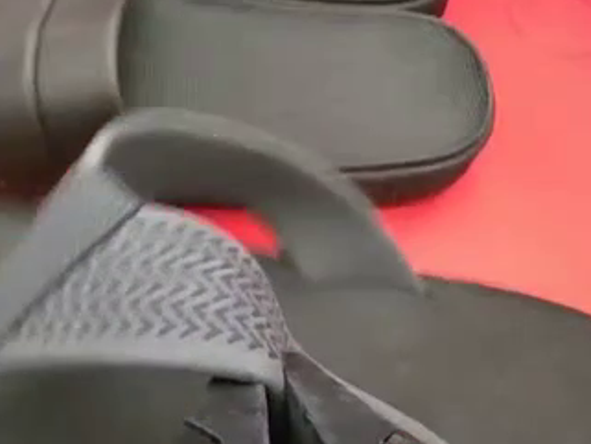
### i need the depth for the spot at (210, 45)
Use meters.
0.233 meters

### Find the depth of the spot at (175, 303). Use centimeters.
9.0 centimeters

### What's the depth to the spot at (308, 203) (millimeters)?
167 millimeters

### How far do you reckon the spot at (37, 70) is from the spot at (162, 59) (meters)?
0.063 meters

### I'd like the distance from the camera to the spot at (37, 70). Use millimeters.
167 millimeters

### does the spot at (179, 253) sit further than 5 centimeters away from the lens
yep

